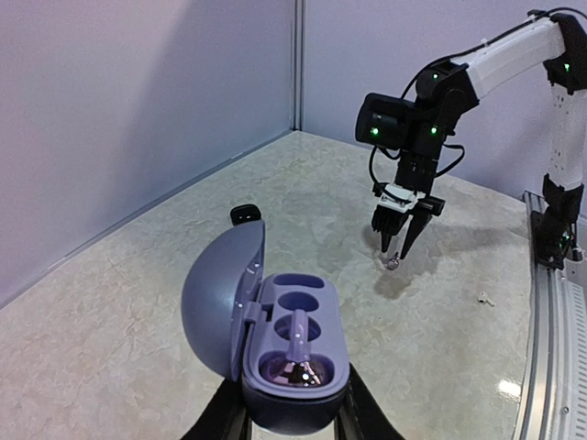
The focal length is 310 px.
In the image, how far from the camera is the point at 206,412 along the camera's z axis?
65 mm

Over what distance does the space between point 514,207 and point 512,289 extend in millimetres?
296

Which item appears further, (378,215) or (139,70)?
(139,70)

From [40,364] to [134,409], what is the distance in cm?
16.5

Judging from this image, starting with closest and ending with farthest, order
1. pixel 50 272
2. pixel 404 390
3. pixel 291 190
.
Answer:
1. pixel 404 390
2. pixel 50 272
3. pixel 291 190

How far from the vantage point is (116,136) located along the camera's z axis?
50.8 centimetres

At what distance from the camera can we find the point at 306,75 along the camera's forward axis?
2.994ft

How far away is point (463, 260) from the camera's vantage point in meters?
0.480

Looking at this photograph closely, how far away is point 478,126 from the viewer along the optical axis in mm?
690

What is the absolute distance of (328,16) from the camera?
2.516ft

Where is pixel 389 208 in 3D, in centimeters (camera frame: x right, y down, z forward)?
(11.7, -0.9, 36.1)

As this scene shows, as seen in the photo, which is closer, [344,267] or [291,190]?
[344,267]

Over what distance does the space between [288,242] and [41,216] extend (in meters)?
0.442

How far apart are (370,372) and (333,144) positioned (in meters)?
0.665

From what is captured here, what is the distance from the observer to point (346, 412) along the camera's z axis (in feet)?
0.233

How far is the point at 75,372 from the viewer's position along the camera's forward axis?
0.982 feet

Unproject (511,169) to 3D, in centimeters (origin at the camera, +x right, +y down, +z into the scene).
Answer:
(58.5, -12.5, 68.2)

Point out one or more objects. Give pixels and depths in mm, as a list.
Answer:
- open lavender pebble-shaped charging case (276, 358): 73 mm
